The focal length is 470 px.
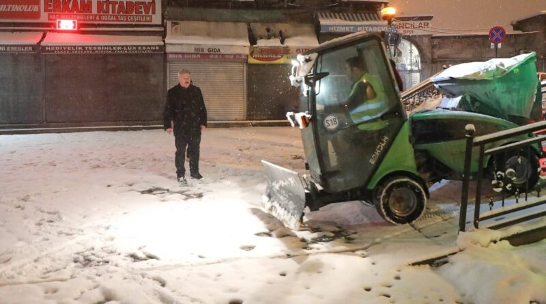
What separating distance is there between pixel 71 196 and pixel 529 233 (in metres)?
6.05

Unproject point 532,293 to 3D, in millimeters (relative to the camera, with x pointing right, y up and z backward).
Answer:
(1898, -1032, -3439)

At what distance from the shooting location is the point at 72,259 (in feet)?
14.9

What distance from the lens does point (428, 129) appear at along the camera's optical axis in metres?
5.71

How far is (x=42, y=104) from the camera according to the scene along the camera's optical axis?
1745cm

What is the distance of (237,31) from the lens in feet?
60.3

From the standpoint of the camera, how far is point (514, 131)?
422cm

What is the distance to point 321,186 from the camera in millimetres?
5539

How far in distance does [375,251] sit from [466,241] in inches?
33.8

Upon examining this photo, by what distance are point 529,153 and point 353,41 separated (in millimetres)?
2445

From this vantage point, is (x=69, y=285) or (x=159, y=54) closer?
(x=69, y=285)

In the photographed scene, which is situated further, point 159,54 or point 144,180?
point 159,54

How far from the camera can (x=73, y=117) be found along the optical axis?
1762 centimetres

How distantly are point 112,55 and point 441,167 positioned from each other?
1485 cm

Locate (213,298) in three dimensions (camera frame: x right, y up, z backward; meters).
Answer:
(-0.46, -1.15, -3.70)

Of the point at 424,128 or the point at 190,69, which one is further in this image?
the point at 190,69

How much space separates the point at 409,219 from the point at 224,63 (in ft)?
46.3

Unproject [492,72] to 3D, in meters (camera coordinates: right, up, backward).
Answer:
(2.89, 1.05, -6.20)

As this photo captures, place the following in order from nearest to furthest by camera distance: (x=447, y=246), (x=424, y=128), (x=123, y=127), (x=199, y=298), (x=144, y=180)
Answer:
(x=199, y=298)
(x=447, y=246)
(x=424, y=128)
(x=144, y=180)
(x=123, y=127)

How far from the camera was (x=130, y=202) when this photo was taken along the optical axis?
673 cm

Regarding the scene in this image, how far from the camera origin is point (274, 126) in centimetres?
1856

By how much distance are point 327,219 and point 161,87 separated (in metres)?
13.7

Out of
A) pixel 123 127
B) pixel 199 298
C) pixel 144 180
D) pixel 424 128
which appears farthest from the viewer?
pixel 123 127
